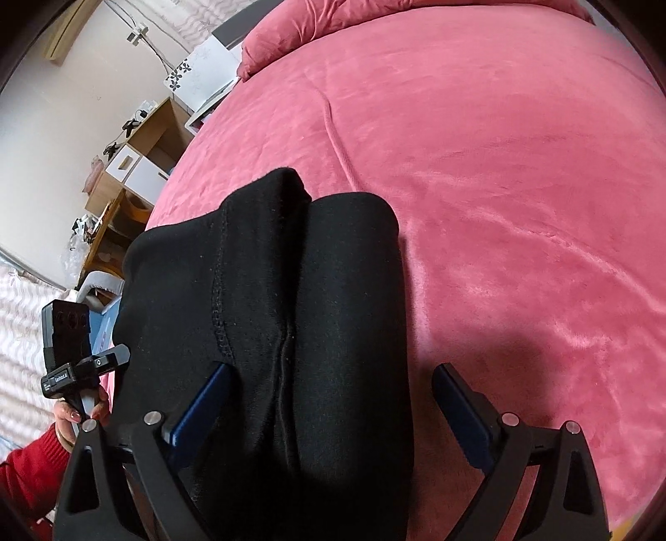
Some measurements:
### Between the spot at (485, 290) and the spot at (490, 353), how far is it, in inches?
1.2

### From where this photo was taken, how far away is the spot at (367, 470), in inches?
2.8

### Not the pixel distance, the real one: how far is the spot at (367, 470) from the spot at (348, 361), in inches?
1.6

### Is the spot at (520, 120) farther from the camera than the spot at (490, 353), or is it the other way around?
spot at (520, 120)

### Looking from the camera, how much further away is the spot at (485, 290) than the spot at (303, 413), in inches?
0.9

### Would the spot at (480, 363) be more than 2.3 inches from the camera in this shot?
Yep

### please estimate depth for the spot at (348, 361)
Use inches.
3.5

